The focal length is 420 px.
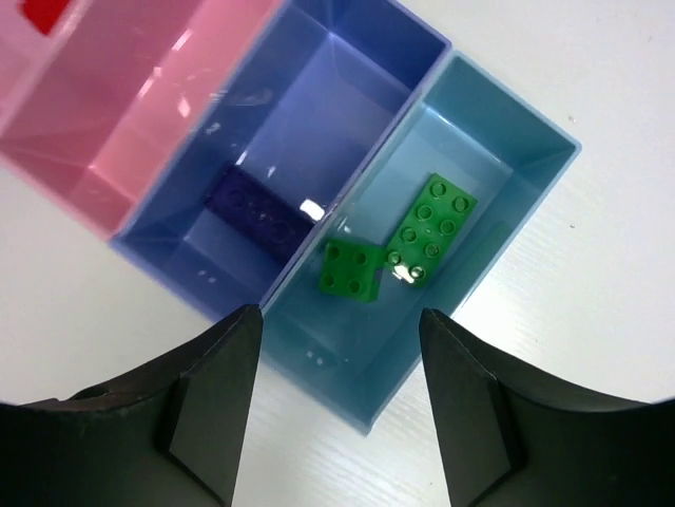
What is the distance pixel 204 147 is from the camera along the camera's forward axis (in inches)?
8.08

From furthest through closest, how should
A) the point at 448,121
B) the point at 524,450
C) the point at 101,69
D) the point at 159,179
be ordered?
the point at 448,121 → the point at 101,69 → the point at 159,179 → the point at 524,450

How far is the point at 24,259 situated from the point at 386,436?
0.258m

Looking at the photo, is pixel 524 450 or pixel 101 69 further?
pixel 101 69

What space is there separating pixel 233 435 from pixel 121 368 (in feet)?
0.622

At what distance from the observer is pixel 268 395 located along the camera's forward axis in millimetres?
265

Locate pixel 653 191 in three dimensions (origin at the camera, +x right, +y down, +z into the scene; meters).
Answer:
(0.194, -0.042, 0.259)

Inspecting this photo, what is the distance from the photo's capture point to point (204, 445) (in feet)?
0.296

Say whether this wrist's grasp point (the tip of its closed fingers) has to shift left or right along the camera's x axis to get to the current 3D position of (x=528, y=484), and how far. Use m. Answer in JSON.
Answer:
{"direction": "right", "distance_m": 0.032}

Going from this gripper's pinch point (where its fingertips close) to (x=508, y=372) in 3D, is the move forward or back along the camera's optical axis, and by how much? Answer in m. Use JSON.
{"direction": "back", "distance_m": 0.062}

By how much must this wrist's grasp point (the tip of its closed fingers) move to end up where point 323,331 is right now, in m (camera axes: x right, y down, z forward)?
(-0.011, 0.024, 0.110)

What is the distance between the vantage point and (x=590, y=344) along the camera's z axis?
262 mm

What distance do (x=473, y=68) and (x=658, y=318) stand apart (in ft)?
0.669

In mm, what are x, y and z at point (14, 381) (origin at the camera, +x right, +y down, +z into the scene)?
(-214, 80, 266)

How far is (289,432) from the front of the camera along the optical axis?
266 millimetres

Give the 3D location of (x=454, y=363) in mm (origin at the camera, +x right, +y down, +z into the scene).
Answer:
(28, 27, 105)

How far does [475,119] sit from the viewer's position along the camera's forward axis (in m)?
0.228

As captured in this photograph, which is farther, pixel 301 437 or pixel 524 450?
pixel 301 437

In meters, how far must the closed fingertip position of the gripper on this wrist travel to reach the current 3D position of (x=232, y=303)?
0.086

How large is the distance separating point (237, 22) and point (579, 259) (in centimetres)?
25.8

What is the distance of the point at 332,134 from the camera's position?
253mm

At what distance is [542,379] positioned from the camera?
0.082 meters

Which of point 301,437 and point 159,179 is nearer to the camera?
point 159,179

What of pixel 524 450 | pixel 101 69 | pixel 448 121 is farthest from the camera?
pixel 448 121

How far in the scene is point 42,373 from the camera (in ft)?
0.870

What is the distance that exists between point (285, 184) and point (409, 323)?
0.112 meters

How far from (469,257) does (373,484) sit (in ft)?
0.528
